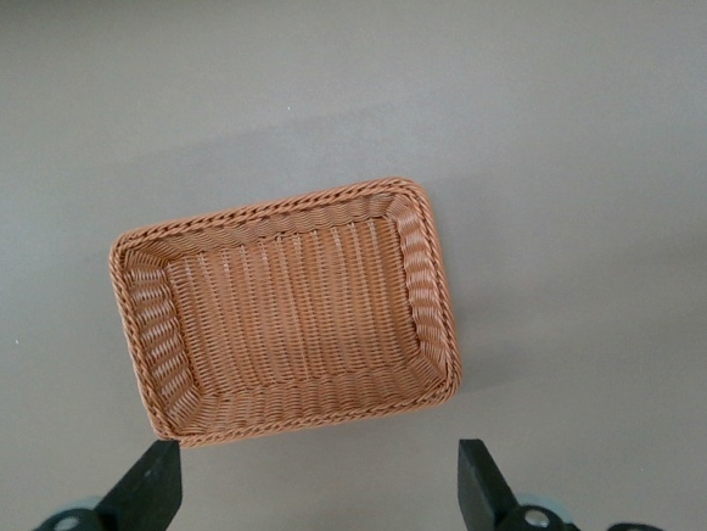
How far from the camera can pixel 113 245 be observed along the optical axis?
48.5 centimetres

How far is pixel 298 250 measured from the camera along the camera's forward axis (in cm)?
54.0

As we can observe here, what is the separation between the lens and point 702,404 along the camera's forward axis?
0.549 m

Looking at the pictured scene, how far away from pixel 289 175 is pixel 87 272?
0.268 m

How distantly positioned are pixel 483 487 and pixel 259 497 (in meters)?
0.530

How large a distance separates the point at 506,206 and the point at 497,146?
0.222 feet

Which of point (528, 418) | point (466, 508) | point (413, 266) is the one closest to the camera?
point (466, 508)

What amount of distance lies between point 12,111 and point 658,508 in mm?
896

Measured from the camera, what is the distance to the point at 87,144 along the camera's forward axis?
54.2cm

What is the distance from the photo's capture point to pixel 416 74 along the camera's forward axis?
0.525 metres

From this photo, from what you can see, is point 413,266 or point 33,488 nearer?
point 413,266

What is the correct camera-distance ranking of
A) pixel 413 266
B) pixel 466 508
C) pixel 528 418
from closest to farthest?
pixel 466 508 < pixel 413 266 < pixel 528 418

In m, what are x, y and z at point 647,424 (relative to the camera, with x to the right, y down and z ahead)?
(0.348, 0.188, 0.553)

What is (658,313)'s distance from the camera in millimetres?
541

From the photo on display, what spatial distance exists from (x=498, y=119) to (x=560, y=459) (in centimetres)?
40.5

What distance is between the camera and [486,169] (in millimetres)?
532

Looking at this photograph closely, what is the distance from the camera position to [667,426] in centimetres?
55.2

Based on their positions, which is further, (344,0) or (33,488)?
(33,488)

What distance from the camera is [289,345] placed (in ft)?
1.805

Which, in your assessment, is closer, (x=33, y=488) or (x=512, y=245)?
(x=512, y=245)

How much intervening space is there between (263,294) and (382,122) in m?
0.238

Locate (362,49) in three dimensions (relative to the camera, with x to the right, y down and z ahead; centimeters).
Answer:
(0.9, -24.0, 52.5)

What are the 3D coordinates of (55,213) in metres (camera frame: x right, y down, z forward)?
(-0.352, -0.061, 0.550)
